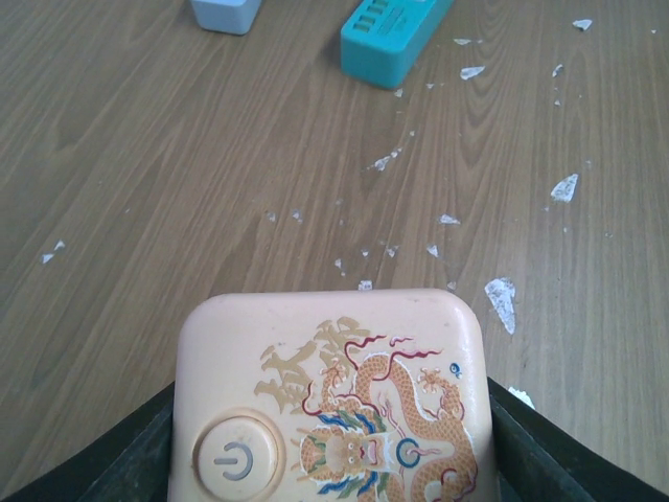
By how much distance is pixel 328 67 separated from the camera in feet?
1.036

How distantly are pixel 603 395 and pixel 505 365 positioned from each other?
5.5cm

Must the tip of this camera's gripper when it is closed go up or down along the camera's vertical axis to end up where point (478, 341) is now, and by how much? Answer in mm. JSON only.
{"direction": "up", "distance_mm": 19}

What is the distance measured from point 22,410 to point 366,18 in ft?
1.075

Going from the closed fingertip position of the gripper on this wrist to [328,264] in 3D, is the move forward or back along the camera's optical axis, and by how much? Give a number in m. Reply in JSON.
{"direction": "forward", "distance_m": 0.154}

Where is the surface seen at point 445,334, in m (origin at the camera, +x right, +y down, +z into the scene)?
(0.020, 0.014, 0.073)

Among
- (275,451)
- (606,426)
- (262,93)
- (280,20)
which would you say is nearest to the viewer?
(275,451)

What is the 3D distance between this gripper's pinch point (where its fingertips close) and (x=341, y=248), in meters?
0.163

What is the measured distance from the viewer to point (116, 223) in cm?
25.6

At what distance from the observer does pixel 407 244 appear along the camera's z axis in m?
0.256

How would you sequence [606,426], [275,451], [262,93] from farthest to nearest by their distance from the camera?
[262,93] > [606,426] > [275,451]

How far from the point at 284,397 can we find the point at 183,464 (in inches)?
0.80

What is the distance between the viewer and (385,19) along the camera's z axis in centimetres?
29.6

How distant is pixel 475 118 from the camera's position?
29.9 centimetres

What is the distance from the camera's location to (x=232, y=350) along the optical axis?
73 millimetres

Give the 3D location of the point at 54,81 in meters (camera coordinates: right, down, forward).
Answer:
(-0.208, -0.130, 0.303)

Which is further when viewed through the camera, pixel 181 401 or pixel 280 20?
pixel 280 20

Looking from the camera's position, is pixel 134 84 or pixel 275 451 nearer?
pixel 275 451

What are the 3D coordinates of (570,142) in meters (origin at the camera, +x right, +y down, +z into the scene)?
(0.171, -0.081, 0.293)

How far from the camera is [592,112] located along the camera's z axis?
1.003 ft

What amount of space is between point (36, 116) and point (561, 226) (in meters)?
0.370

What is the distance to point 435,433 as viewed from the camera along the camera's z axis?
66 mm

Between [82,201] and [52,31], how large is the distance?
0.168 metres

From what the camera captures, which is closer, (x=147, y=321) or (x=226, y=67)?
(x=147, y=321)

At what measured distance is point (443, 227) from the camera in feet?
0.859

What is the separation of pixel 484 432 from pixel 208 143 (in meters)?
0.264

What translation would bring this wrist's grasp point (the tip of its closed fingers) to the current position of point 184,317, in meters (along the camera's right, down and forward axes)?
(-0.085, 0.001, 0.138)
